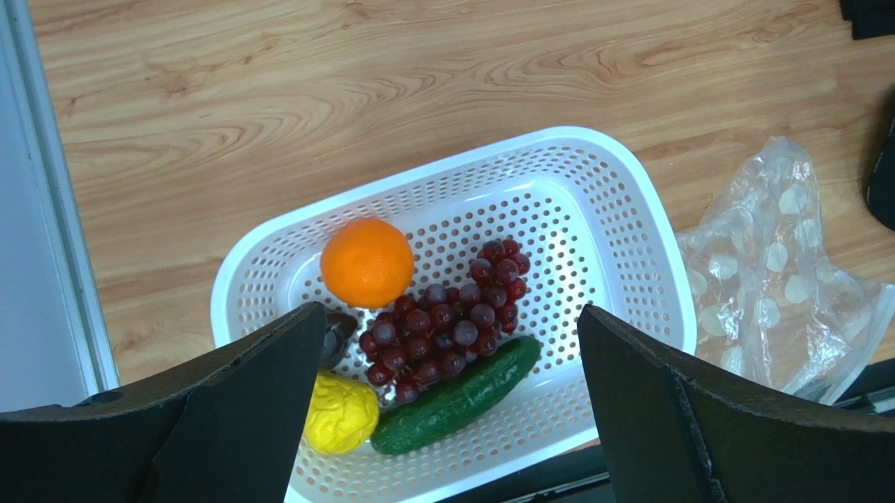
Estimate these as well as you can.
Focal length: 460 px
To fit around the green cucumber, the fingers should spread 4.0 centimeters.
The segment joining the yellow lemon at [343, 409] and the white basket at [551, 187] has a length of 27.4 centimeters.
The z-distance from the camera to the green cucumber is 38.7 centimeters.
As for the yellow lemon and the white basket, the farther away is the white basket.
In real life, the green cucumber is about 16.7 centimeters long.
